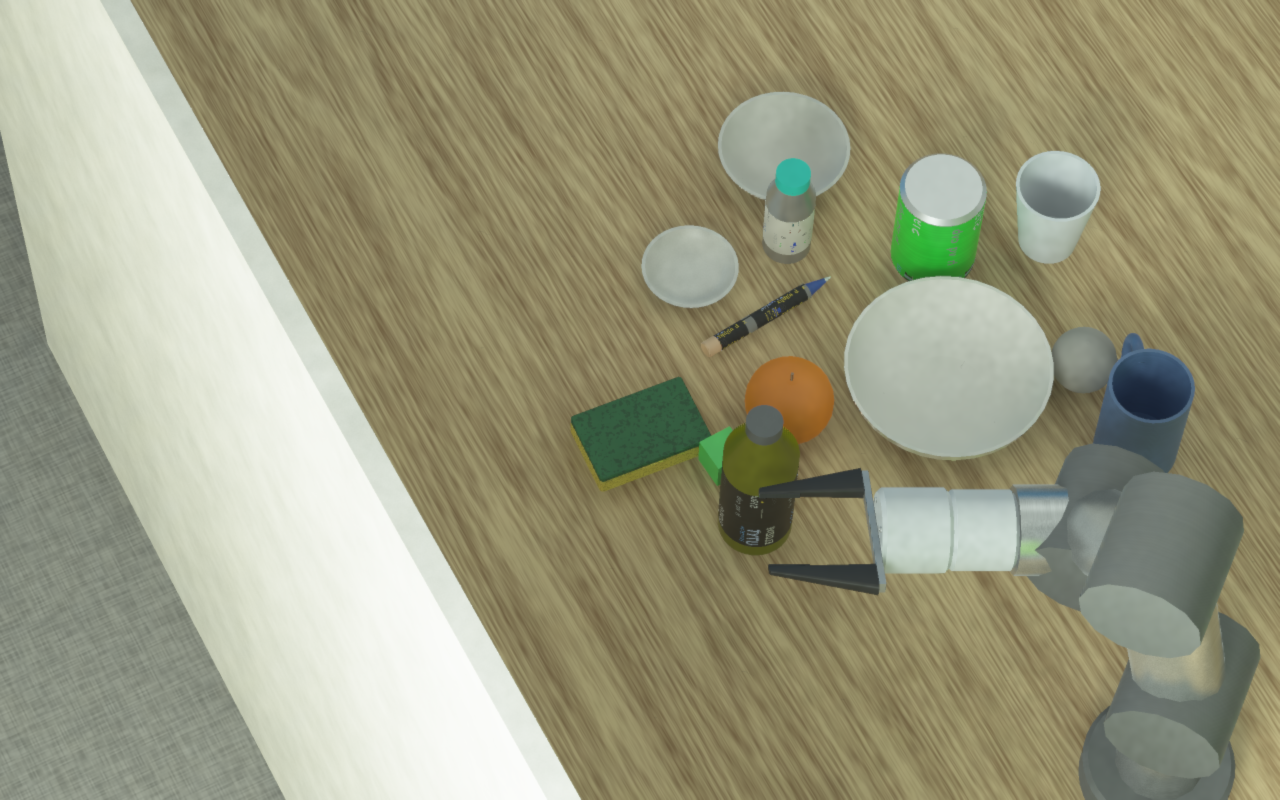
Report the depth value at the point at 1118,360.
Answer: 3.16 metres
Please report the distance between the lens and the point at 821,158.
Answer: 3.38 metres
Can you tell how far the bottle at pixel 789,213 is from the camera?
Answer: 3.26 metres
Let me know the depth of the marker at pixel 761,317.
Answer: 3.28 metres
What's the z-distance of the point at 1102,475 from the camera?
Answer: 3.00 metres
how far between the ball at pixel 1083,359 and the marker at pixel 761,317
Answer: 0.28 metres
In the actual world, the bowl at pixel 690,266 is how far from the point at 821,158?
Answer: 0.16 metres
